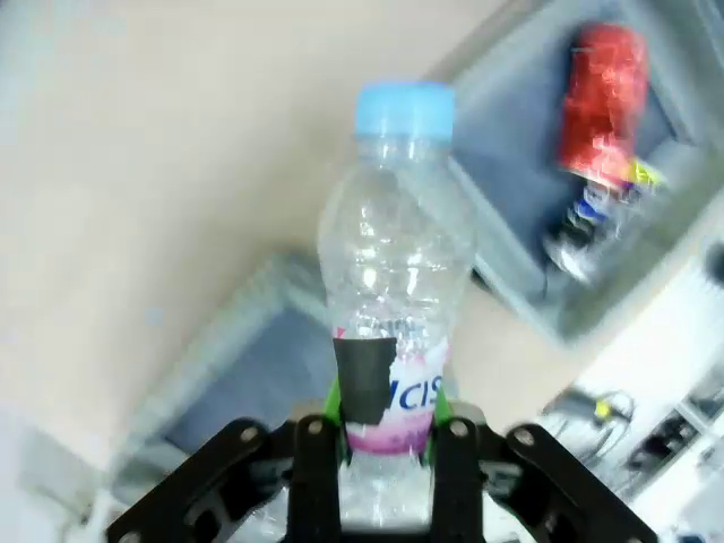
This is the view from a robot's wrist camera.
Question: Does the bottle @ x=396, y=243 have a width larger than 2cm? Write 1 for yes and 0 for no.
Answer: 1

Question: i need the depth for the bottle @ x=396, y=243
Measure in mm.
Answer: about 106mm

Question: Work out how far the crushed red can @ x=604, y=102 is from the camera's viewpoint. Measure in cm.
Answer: about 24.1cm

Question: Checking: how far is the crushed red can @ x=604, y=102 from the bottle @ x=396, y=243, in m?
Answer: about 0.241m

